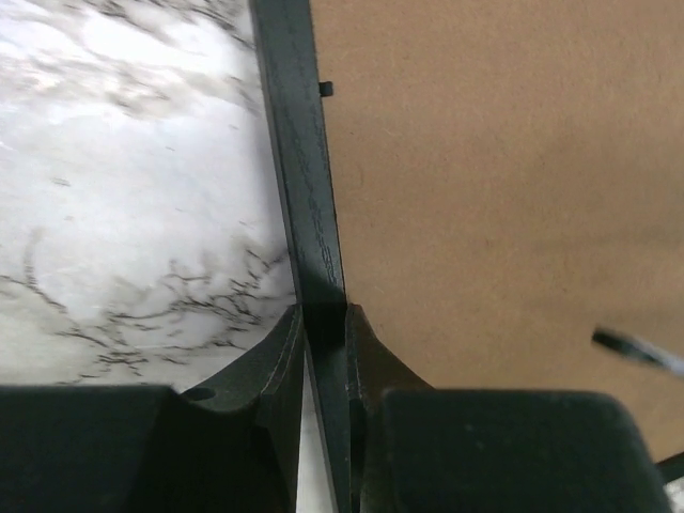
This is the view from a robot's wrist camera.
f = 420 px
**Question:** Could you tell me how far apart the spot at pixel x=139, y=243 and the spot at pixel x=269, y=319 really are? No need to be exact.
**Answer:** Looks like 2 in.

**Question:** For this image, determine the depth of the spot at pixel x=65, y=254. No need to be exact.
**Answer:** The spot at pixel x=65, y=254 sits about 5 in away.

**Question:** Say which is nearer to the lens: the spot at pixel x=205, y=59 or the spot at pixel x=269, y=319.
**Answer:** The spot at pixel x=205, y=59 is closest.

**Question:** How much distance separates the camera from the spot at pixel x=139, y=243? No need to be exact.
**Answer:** 5 in from the camera.

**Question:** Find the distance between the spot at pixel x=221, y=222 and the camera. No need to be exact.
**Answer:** Depth: 6 in.

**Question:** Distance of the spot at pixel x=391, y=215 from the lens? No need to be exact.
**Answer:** The depth is 6 in.

